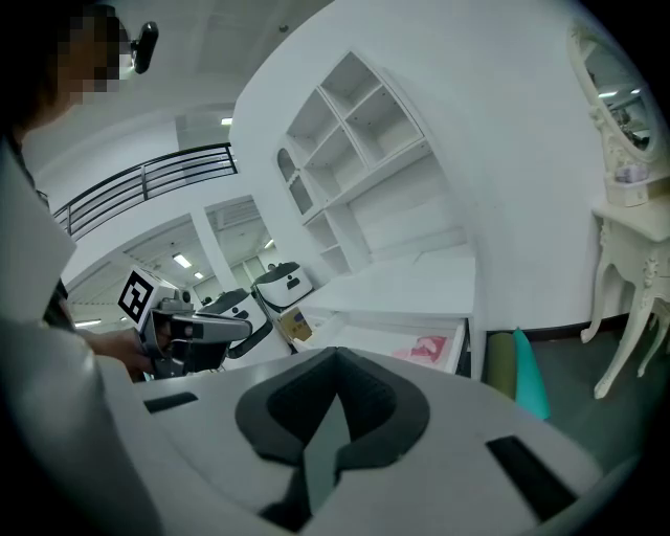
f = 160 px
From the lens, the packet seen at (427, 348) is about 40 cm away.
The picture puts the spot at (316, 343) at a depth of 67 cm.
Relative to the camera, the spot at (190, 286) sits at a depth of 394 cm.
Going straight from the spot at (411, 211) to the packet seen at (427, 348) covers 76 cm.
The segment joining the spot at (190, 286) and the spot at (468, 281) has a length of 622 cm.
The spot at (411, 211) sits 86 cm from the camera.
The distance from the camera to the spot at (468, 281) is 42 cm.
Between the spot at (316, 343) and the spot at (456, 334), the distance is 55 cm.
